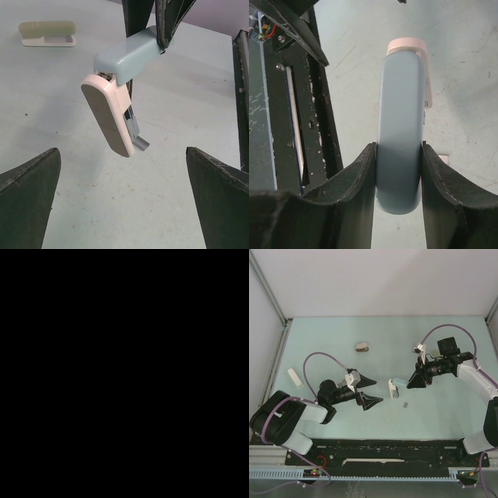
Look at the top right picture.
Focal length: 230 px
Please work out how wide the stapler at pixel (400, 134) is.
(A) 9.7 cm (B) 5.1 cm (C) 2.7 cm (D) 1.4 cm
C
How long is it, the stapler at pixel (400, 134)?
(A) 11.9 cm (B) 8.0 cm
A
